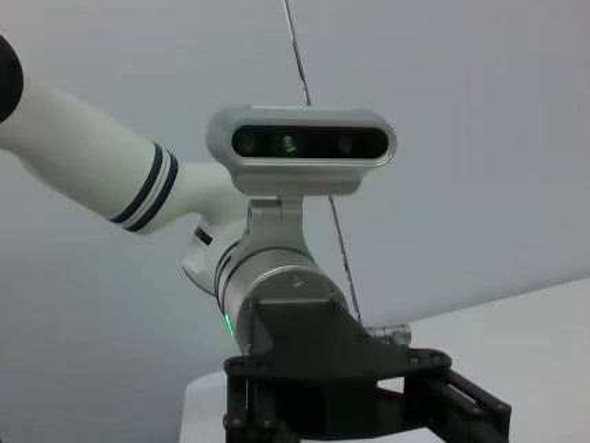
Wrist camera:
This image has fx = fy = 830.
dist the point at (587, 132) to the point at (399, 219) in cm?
Approx. 21.3 cm.
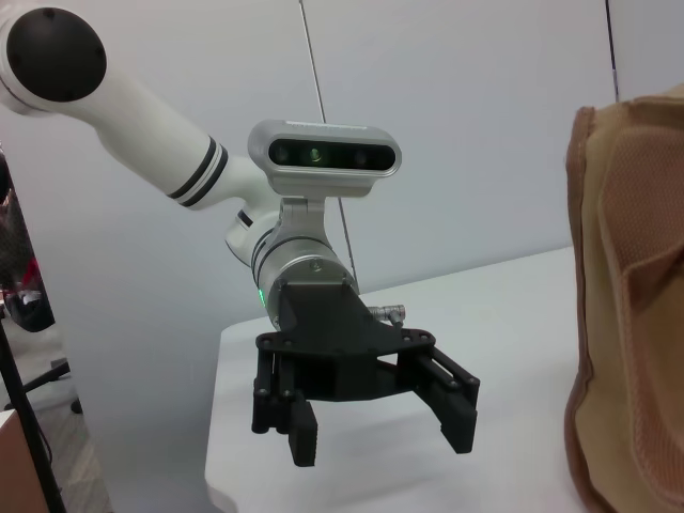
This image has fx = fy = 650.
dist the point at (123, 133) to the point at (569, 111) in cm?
Approx. 63.8 cm.
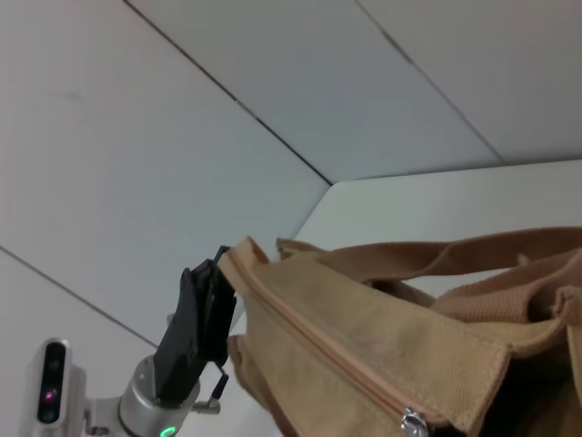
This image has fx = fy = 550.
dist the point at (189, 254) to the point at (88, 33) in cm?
Approx. 36.9 cm.
